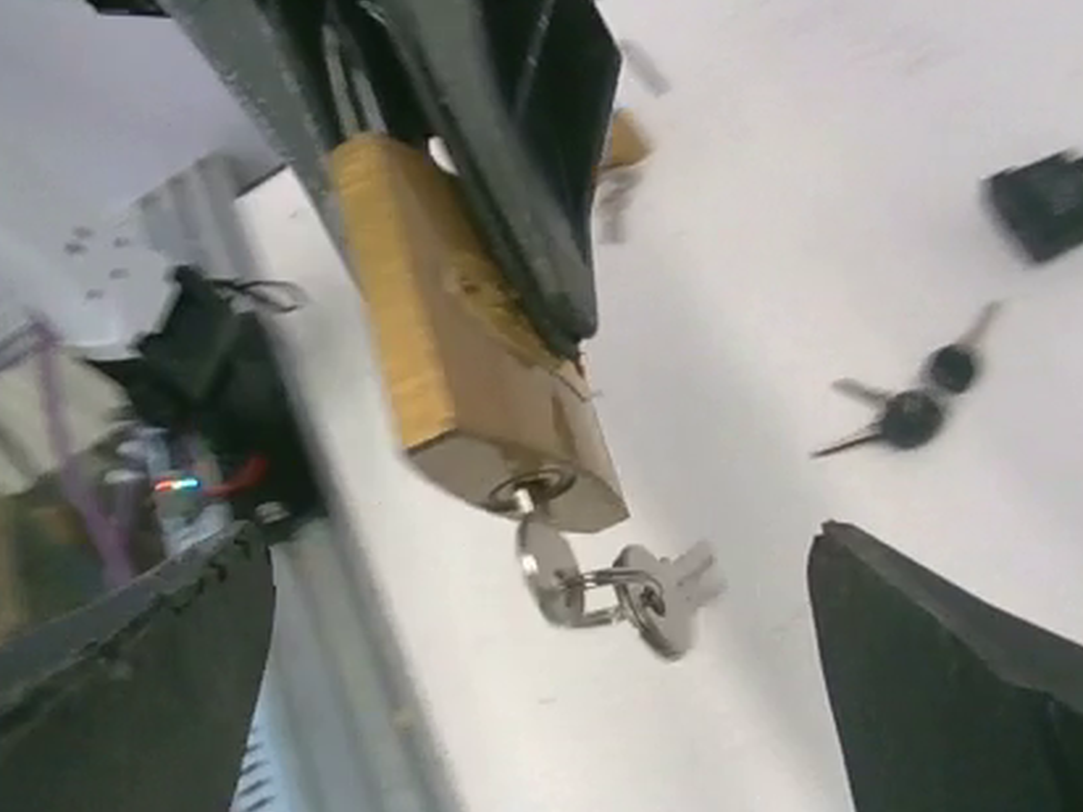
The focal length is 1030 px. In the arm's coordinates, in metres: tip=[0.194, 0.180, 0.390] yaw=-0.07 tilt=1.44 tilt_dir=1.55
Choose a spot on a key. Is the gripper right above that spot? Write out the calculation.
Key: pixel (663, 603)
Going straight down, the gripper lands at: (545, 548)
Gap right in the image: about 0.010 m
Gap up in the image: about 0.000 m
Image right, in the arm's axes = (cos(yaw), sin(yaw)) = (cos(-0.07), sin(-0.07)) = (0.998, -0.070)
Image up, in the arm's axes = (-sin(yaw), cos(yaw)) = (0.070, 0.998)
Move = gap right * image right + gap up * image up = 0.010 * (0.998, -0.070) + 0.000 * (0.070, 0.998) = (0.010, -0.001) m
New position = tip + move = (0.194, 0.180) + (0.010, -0.001) = (0.204, 0.179) m
Distance to move = sqrt(0.010^2 + (-0.001)^2) = 0.010 m
Lined up (within 0.02 m)? 0.010 < 0.02, so yes
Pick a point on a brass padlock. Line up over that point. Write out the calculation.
Brass padlock: pixel (492, 411)
Going straight down, the gripper lands at: (545, 548)
Gap right in the image: about 0.001 m
Gap up in the image: about 0.011 m
Image right, in the arm's axes = (cos(yaw), sin(yaw)) = (cos(-0.07), sin(-0.07)) = (0.998, -0.070)
Image up, in the arm's axes = (-sin(yaw), cos(yaw)) = (0.070, 0.998)
Move = gap right * image right + gap up * image up = 0.001 * (0.998, -0.070) + 0.011 * (0.070, 0.998) = (0.002, 0.011) m
New position = tip + move = (0.194, 0.180) + (0.002, 0.011) = (0.196, 0.191) m
Distance to move = sqrt(0.002^2 + 0.011^2) = 0.011 m
Lined up already (within 0.02 m)? 0.011 < 0.02, so yes
